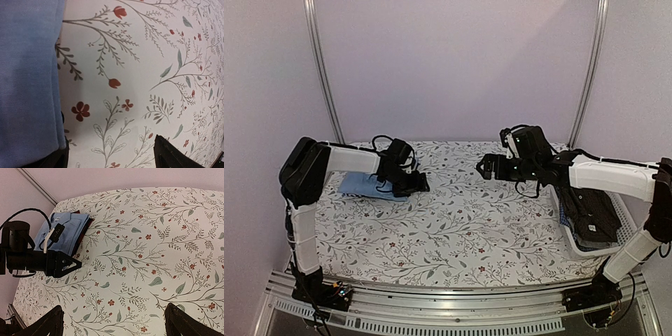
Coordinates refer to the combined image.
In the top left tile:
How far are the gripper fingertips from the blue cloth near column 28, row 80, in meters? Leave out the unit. 0.081
